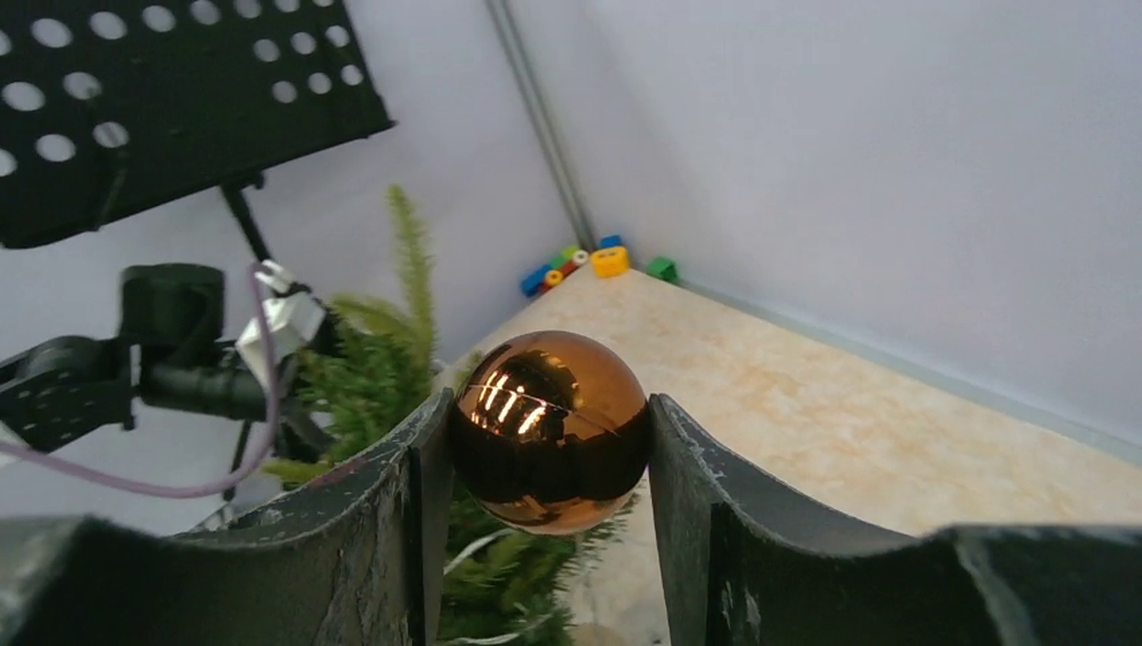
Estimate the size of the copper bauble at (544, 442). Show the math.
Actual size ~ 4.4 cm
Edge pixels: (491, 512), (614, 353)
Apparent size = sqrt((614 - 491)**2 + (512 - 353)**2) = 201 px
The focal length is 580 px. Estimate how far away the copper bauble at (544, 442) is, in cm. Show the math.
Depth = focal length * actual size / apparent size = 580 * 4.4 / 201 = 12.7 cm
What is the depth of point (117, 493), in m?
0.766
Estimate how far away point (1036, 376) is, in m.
0.567
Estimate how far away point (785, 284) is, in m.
0.770
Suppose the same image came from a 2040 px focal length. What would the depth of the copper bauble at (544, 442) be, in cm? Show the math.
Depth = focal length * actual size / apparent size = 2040 * 4.4 / 201 = 44.7 cm
